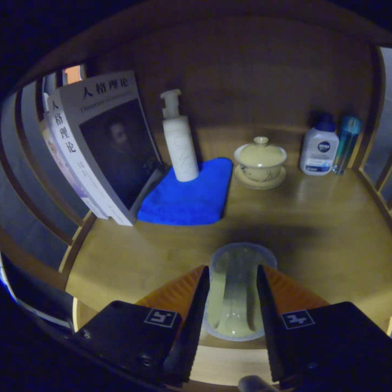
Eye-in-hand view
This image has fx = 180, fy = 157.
### Let me know the depth of the wooden countertop at pixel 331,239. Roughly is fine.
roughly 0.17 metres

### Let me know the depth of the point at 351,122. Roughly is fine.
roughly 0.18 metres

### Let me know the depth of the slim teal bottle at pixel 347,142. Roughly is fine.
roughly 0.21 metres

### Let me know the depth of the white pump bottle at pixel 179,141. Roughly is fine.
roughly 0.27 metres

### Let me know the depth of the folded blue cloth at pixel 187,196. Roughly is fine.
roughly 0.27 metres

### Let me know the depth of the lidded cream tea bowl at pixel 260,160. Roughly is fine.
roughly 0.24 metres

### Compute the depth of the dark cap at pixel 324,123 in camera coordinates. Roughly is fine.
roughly 0.20 metres

